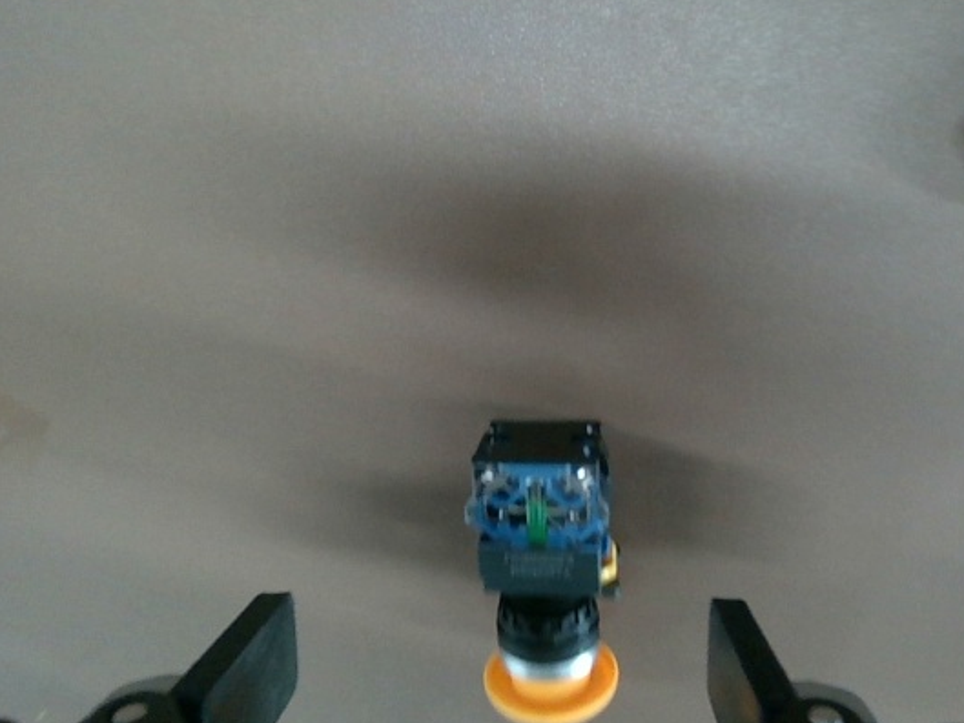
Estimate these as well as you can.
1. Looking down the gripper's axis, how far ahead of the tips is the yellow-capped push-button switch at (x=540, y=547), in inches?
0.7 in
